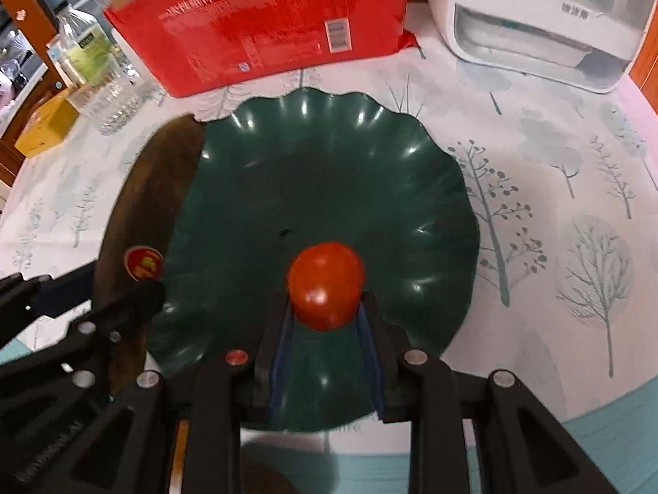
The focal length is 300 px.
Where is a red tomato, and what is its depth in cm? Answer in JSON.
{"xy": [325, 285], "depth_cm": 11.1}
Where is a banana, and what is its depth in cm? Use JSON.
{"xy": [148, 200], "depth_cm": 11.8}
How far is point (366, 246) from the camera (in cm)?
18.3
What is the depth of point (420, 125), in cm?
19.3
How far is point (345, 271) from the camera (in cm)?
11.4
